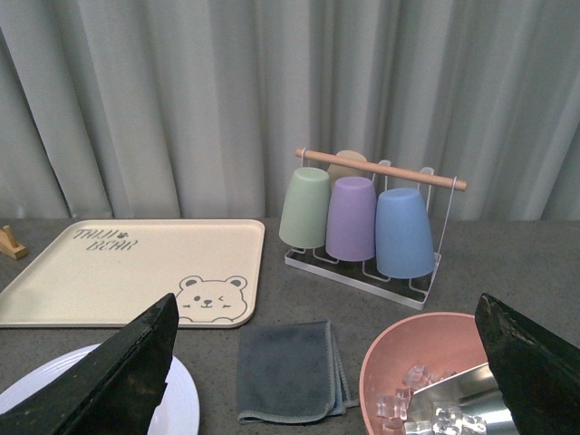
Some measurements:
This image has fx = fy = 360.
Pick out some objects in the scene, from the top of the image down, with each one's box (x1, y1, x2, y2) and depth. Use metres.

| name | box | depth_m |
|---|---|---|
| cup drying rack | [285, 149, 467, 310] | 0.534 |
| beige cup | [327, 150, 367, 188] | 0.552 |
| green cup | [279, 167, 331, 248] | 0.533 |
| purple cup | [325, 177, 377, 262] | 0.500 |
| blue cup | [375, 188, 435, 279] | 0.470 |
| cream bear tray | [0, 219, 265, 328] | 0.601 |
| wooden stand | [0, 226, 28, 260] | 0.628 |
| pink bowl | [359, 313, 487, 435] | 0.379 |
| dark gray cloth | [237, 322, 358, 423] | 0.419 |
| white plate | [0, 344, 199, 435] | 0.359 |
| clear ice cube | [403, 365, 431, 391] | 0.374 |
| clear ice cube | [395, 388, 412, 421] | 0.359 |
| clear ice cube | [377, 395, 403, 419] | 0.345 |

